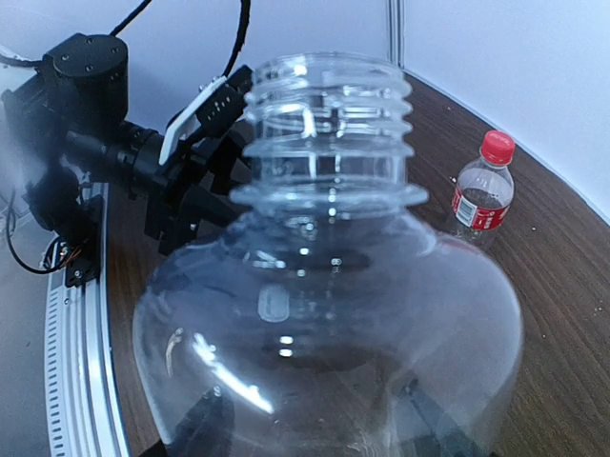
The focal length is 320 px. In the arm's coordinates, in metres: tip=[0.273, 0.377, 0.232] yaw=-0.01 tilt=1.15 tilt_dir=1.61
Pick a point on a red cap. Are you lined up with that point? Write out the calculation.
Red cap: pixel (498, 145)
Going straight down, the gripper lands at: (343, 442)
Error right in the picture ≈ 0.159 m
Error up in the picture ≈ 0.193 m
Picture right, in the arm's axes = (cos(yaw), sin(yaw)) = (cos(-0.01), sin(-0.01)) = (1.000, -0.010)
Picture up, in the arm's axes = (-sin(yaw), cos(yaw)) = (0.010, 1.000)
Move = error right × picture right + error up × picture up = 0.159 × (1.000, -0.010) + 0.193 × (0.010, 1.000) = (0.161, 0.191) m
New position = tip + move = (0.273, 0.377) + (0.161, 0.191) = (0.434, 0.568) m
Distance to move = √(0.161² + 0.191²) = 0.250 m
Lined up (within 0.02 m)? 0.250 ≥ 0.02, so no
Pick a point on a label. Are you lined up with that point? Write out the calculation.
Label: pixel (477, 218)
Going straight down, the gripper lands at: (343, 442)
Error right in the picture ≈ 0.150 m
Error up in the picture ≈ 0.179 m
Picture right, in the arm's axes = (cos(yaw), sin(yaw)) = (cos(-0.01), sin(-0.01)) = (1.000, -0.010)
Picture up, in the arm's axes = (-sin(yaw), cos(yaw)) = (0.010, 1.000)
Move = error right × picture right + error up × picture up = 0.150 × (1.000, -0.010) + 0.179 × (0.010, 1.000) = (0.152, 0.177) m
New position = tip + move = (0.273, 0.377) + (0.152, 0.177) = (0.425, 0.554) m
Distance to move = √(0.152² + 0.177²) = 0.233 m
Lined up (within 0.02 m)? 0.233 ≥ 0.02, so no
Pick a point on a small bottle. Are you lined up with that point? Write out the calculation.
Small bottle: pixel (483, 192)
Going straight down, the gripper lands at: (343, 442)
Error right in the picture ≈ 0.152 m
Error up in the picture ≈ 0.186 m
Picture right, in the arm's axes = (cos(yaw), sin(yaw)) = (cos(-0.01), sin(-0.01)) = (1.000, -0.010)
Picture up, in the arm's axes = (-sin(yaw), cos(yaw)) = (0.010, 1.000)
Move = error right × picture right + error up × picture up = 0.152 × (1.000, -0.010) + 0.186 × (0.010, 1.000) = (0.154, 0.184) m
New position = tip + move = (0.273, 0.377) + (0.154, 0.184) = (0.427, 0.561) m
Distance to move = √(0.154² + 0.184²) = 0.240 m
Lined up (within 0.02 m)? 0.240 ≥ 0.02, so no
